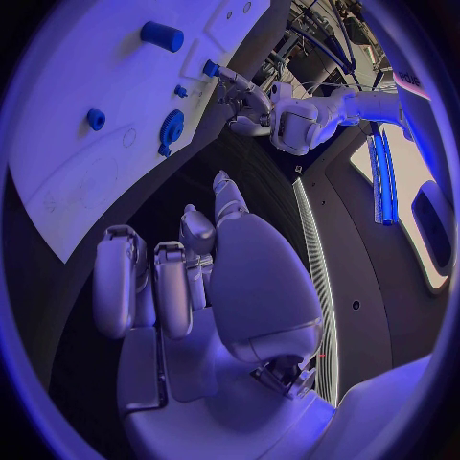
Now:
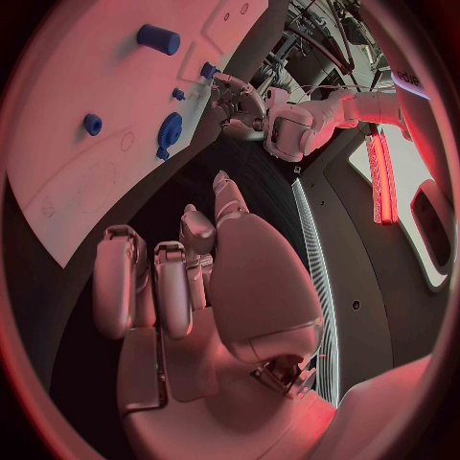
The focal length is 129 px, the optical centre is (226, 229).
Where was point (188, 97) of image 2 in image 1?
[190, 94]
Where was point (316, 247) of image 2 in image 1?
[317, 246]
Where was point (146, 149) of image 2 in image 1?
[148, 146]
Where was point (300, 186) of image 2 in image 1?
[301, 185]
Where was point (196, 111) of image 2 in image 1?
[198, 109]
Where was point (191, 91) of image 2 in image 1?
[193, 88]
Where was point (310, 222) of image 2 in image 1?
[310, 222]
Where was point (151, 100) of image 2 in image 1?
[154, 96]
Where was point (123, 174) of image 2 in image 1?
[125, 171]
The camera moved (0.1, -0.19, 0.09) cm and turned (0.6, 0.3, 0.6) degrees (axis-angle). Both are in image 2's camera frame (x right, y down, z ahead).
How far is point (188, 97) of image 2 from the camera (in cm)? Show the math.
Match in image 1: (190, 94)
Lens distortion: too large to triangulate
Estimated depth ~ 19.3 cm
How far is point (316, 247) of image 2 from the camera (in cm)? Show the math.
Match in image 1: (317, 246)
Lens distortion: too large to triangulate
Estimated depth ~ 189.1 cm
